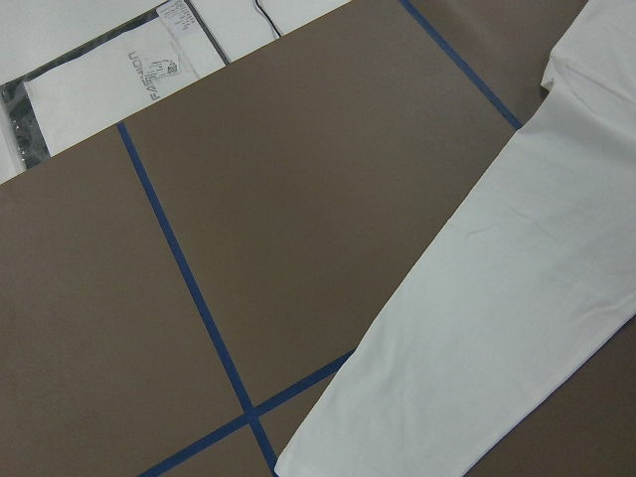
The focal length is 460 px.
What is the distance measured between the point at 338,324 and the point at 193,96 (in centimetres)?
34.6

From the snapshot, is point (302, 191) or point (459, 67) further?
point (459, 67)

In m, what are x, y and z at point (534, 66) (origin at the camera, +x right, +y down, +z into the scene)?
(0.255, -0.207, 0.546)

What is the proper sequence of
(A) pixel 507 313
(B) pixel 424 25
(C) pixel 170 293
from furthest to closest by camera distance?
(B) pixel 424 25
(C) pixel 170 293
(A) pixel 507 313

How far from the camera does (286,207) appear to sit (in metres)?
0.518

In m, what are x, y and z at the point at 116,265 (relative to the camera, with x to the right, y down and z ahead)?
(-0.226, 0.028, 0.517)

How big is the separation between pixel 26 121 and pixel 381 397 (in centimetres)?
70.1

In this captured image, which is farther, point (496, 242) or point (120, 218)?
point (120, 218)

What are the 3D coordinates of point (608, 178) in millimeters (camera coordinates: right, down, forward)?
(304, -66, 483)

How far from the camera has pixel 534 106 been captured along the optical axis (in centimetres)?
52.6

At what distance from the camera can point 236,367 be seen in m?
0.462

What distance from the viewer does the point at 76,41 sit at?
0.797 meters

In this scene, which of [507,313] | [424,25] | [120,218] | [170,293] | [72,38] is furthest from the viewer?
[72,38]

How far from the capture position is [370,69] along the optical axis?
573 millimetres

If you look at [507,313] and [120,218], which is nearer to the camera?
[507,313]

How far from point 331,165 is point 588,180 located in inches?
10.79

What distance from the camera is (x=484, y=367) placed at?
17.07 inches

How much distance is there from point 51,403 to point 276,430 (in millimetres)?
236

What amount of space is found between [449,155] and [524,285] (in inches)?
6.40

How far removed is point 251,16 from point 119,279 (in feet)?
1.648

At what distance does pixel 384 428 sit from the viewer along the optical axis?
1.398ft

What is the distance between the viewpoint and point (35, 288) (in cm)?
51.9

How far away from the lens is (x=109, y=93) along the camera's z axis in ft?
2.435
